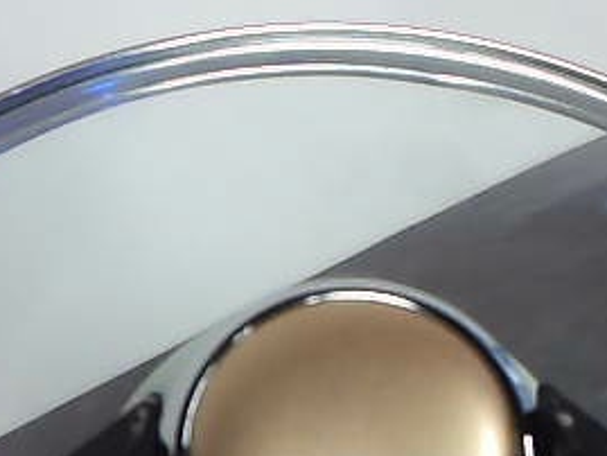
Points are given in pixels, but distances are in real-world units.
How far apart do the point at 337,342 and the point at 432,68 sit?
0.358 ft

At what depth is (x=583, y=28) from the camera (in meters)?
0.942

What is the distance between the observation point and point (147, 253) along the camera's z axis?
2.426 ft

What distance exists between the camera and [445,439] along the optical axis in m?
0.107

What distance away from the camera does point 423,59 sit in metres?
0.208

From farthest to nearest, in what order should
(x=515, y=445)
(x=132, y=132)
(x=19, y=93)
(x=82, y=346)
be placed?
1. (x=82, y=346)
2. (x=132, y=132)
3. (x=19, y=93)
4. (x=515, y=445)

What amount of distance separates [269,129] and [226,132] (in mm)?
31

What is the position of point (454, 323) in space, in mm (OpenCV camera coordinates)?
(17, 11, 115)

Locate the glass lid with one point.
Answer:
(357, 156)

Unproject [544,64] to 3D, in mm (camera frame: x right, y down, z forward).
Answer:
(49, -34, 207)

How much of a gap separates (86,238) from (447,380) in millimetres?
620

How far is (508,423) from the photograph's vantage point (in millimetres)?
110

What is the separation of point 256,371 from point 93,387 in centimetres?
70.2

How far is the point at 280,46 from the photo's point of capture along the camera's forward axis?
0.207 m

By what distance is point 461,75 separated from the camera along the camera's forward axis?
0.689ft

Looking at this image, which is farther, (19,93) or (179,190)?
(179,190)

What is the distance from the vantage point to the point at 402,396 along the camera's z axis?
0.360 feet

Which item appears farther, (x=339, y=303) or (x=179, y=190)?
(x=179, y=190)
